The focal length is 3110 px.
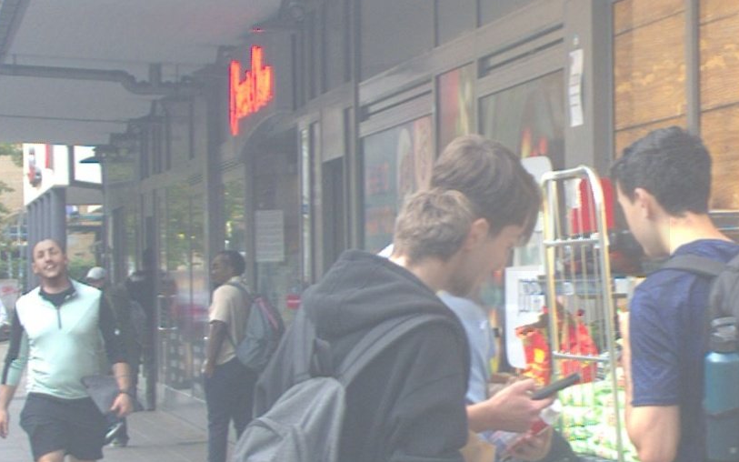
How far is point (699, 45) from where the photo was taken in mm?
11262

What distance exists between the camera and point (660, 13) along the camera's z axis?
39.0 feet

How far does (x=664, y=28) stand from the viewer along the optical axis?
1170 centimetres

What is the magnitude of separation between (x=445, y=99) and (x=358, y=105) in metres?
3.17

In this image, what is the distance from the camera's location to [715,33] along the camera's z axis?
429 inches

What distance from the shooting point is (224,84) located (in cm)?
2817

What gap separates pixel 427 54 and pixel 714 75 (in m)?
6.67

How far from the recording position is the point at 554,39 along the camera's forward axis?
13.9 metres

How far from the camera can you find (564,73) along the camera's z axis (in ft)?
44.6

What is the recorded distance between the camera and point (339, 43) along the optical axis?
2158cm

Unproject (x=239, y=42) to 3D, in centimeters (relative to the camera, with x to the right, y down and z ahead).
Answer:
(-107, -154, 2565)

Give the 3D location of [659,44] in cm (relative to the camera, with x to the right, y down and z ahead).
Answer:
(111, -71, 1192)

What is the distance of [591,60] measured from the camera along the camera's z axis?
12960 mm

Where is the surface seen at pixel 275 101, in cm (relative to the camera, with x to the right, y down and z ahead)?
(-72, -100, 2412)
